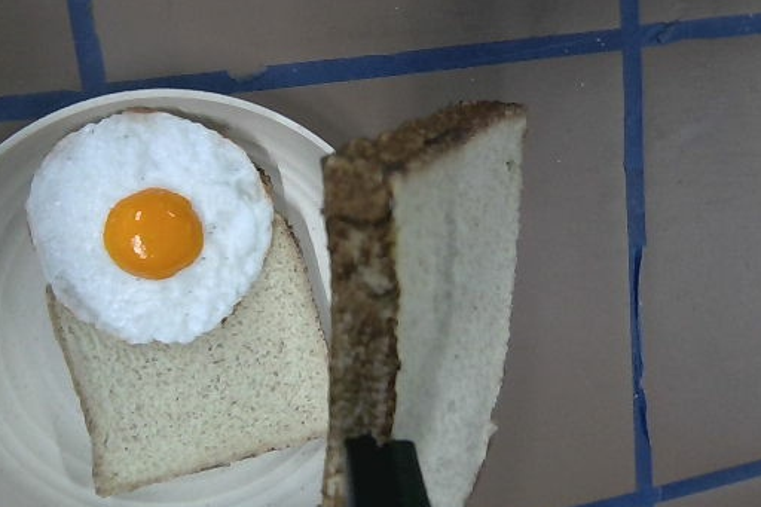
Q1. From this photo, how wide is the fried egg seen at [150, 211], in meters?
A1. About 0.093 meters

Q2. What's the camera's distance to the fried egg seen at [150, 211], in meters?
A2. About 0.261 meters

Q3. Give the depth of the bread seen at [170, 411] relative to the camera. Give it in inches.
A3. About 11.3 inches

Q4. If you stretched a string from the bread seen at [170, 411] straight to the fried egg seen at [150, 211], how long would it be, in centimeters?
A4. About 8.7 centimeters

